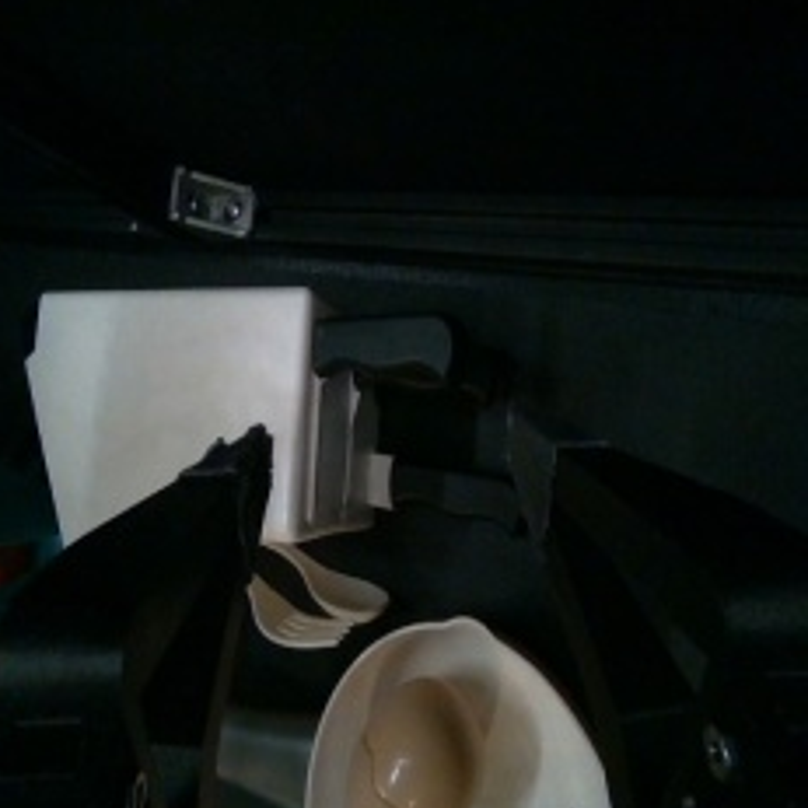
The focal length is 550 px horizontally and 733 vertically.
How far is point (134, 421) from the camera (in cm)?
21.7
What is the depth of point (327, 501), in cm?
20.2
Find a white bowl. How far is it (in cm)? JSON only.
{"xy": [533, 760], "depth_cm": 19.2}
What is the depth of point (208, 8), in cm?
14.3
